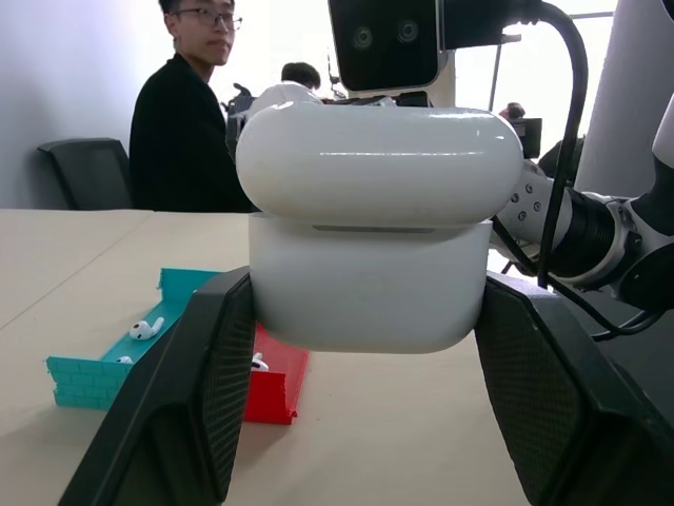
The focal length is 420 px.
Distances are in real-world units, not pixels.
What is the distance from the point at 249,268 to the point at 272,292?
1.3 cm

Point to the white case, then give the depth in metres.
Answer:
(368, 279), 0.083 metres

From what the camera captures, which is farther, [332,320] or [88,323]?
[88,323]

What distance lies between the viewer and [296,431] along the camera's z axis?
0.864 feet

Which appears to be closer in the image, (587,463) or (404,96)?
(587,463)

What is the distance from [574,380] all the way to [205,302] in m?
0.061

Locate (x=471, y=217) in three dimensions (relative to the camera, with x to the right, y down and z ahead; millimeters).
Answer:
(25, -7, 77)

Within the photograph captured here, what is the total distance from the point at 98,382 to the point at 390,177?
0.878ft

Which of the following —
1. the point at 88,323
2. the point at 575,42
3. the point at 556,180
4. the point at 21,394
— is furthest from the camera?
the point at 88,323

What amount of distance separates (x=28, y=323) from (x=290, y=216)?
1.383 feet

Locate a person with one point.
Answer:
[201, 117]

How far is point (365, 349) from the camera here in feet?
0.289

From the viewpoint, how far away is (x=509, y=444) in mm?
78

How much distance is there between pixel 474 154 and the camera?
0.072 m

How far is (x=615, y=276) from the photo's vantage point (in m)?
0.263

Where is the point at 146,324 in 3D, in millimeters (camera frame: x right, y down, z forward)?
(-162, 59, 355)

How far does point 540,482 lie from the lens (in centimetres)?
6.7

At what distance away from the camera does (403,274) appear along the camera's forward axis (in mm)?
83

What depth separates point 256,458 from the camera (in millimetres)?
242
